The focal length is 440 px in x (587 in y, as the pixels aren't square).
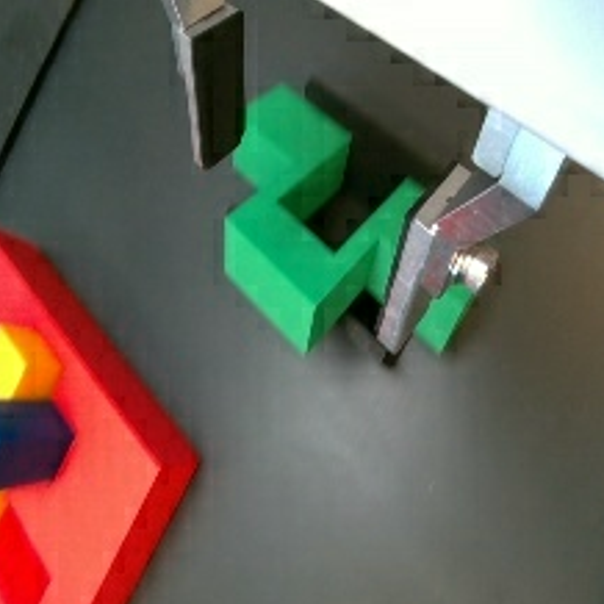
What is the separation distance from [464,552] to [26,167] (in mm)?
445

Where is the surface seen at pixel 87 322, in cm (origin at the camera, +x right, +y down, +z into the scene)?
(-17.5, 1.3, 34.1)

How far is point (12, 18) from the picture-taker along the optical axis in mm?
387

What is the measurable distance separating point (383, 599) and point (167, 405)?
181 mm

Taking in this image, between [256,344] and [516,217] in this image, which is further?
[256,344]

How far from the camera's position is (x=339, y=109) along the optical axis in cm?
28.0

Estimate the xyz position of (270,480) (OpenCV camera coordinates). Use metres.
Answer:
(-0.022, 0.092, 0.295)

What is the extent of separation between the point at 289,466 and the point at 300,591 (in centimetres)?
6.0

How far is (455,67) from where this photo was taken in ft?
0.232

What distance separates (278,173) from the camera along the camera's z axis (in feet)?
0.875

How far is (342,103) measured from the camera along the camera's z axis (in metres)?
0.278

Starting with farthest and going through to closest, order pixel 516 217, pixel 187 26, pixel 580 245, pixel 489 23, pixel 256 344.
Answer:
1. pixel 256 344
2. pixel 580 245
3. pixel 187 26
4. pixel 516 217
5. pixel 489 23

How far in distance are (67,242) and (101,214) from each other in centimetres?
3.9

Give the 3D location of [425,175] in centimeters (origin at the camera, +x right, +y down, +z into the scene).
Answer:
(8.0, -6.1, 28.8)

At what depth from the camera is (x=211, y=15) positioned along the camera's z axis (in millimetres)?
153

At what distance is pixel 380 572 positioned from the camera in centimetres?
26.7

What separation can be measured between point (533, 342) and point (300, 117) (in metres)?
0.174

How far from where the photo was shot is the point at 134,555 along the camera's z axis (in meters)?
0.285

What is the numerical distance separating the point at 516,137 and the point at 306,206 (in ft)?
0.579

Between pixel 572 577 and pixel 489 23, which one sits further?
pixel 572 577

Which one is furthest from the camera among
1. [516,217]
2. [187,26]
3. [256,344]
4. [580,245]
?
[256,344]

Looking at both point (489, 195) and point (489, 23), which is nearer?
point (489, 23)

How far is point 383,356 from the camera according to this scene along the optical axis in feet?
0.775
